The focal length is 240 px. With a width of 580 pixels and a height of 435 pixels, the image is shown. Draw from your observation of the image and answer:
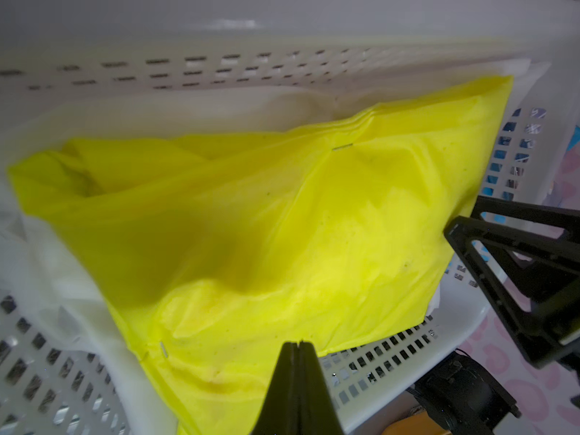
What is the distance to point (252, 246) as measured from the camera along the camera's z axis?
0.406 ft

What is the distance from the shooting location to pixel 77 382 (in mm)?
142

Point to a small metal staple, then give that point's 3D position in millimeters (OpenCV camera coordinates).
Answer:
(342, 146), at (27, -34, 123)

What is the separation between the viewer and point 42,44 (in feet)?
0.233

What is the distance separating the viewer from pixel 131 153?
107 mm

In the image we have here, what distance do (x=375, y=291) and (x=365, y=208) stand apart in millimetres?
66

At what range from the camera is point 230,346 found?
13.3 cm

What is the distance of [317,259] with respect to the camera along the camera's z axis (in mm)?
134

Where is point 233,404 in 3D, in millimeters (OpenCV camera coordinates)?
(-33, 106, 149)

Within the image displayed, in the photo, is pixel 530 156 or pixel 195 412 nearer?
pixel 195 412

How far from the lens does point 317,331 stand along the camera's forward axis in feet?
0.522

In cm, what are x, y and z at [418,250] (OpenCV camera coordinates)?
(9.4, 2.3, 17.4)

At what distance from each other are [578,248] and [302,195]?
6.81 inches

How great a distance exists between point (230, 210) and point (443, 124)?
12.8 centimetres

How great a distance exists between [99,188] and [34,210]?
21mm

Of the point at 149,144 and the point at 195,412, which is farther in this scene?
the point at 195,412

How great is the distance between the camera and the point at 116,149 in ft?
0.343
